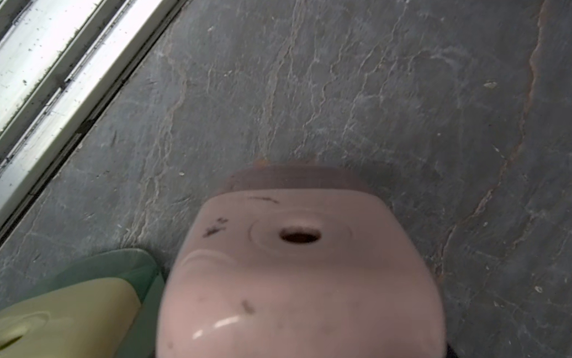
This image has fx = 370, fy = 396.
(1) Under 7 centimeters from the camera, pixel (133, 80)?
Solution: No
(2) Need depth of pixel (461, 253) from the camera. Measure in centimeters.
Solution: Around 18.4 centimeters
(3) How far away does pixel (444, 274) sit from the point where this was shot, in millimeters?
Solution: Around 187 millimeters
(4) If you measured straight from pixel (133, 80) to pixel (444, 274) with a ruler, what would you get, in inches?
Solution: Around 6.7 inches
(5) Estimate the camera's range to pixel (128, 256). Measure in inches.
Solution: Around 6.6 inches
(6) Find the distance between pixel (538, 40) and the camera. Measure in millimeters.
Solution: Around 162 millimeters
